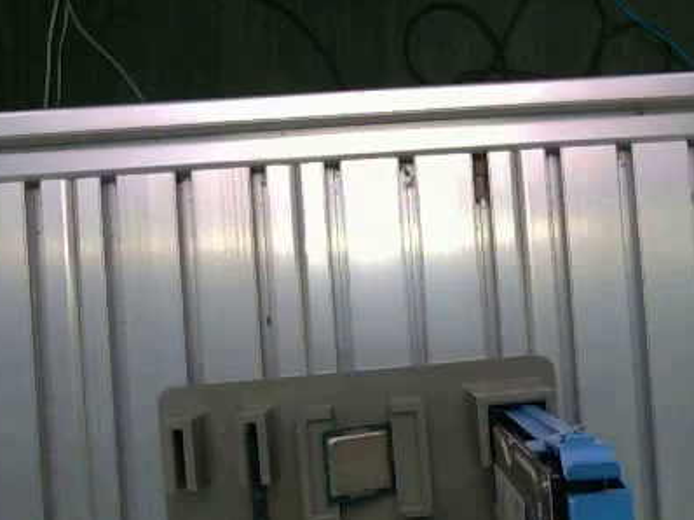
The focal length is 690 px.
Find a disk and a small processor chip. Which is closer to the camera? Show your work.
Disk: pixel (576, 508), depth ≈ 21.3 cm
Small processor chip: pixel (360, 466), depth ≈ 35.2 cm
Depths: 21.3 < 35.2
Closer to the camera: disk
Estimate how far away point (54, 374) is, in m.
0.366
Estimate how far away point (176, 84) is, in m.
1.205
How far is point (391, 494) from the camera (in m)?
0.360
